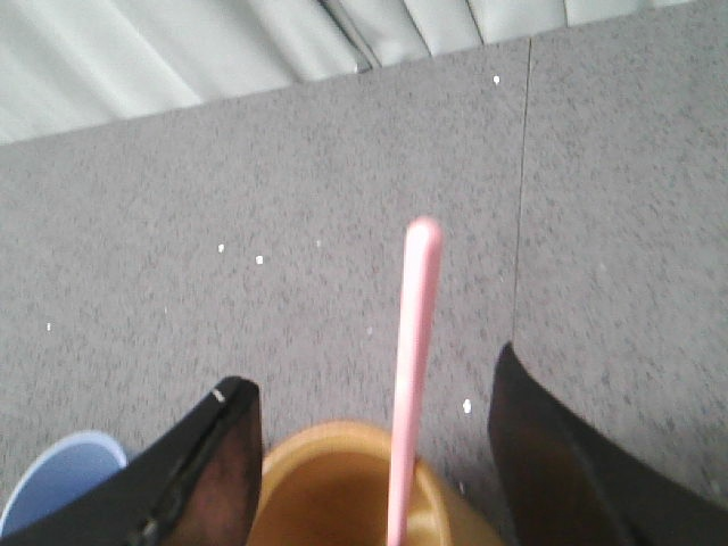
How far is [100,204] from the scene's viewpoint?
0.595 metres

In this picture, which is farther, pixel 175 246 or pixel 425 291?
pixel 175 246

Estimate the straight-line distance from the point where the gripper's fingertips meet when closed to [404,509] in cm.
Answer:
6.5

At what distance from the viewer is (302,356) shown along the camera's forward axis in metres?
0.390

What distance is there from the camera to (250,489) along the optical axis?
108mm

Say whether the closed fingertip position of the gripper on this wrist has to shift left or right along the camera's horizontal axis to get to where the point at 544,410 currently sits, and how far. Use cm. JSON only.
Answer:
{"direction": "right", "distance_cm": 2.7}

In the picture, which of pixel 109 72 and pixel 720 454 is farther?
pixel 109 72

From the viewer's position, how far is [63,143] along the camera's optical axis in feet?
2.294

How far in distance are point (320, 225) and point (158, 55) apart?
27.6 centimetres

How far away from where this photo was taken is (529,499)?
92 millimetres

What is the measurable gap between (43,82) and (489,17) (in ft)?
1.634

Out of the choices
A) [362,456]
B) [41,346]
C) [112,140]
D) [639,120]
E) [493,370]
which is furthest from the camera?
[112,140]

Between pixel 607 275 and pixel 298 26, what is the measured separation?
0.347m

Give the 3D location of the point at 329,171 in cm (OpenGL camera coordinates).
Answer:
(-2.7, 7.7, -48.7)

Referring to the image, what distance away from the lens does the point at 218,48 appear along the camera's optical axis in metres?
0.551

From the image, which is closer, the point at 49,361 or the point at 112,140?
the point at 49,361

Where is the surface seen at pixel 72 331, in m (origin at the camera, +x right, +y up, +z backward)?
(-0.255, -0.064, -0.500)

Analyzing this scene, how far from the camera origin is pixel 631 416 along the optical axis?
291 millimetres

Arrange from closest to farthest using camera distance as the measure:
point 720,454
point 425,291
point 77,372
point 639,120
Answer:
point 425,291
point 720,454
point 639,120
point 77,372

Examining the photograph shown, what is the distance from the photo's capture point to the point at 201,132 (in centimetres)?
59.5

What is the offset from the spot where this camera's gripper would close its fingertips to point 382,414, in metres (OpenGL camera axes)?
(0.011, -0.063, -0.226)

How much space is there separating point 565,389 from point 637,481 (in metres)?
0.254

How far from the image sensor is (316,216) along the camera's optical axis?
0.462 m

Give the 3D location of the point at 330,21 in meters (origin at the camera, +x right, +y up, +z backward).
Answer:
(-0.026, 0.210, -0.496)

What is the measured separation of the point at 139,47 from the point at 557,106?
411 millimetres

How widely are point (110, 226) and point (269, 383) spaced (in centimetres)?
28.4

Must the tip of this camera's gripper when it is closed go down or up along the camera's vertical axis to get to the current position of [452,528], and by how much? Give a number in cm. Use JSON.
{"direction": "down", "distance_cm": 5.1}
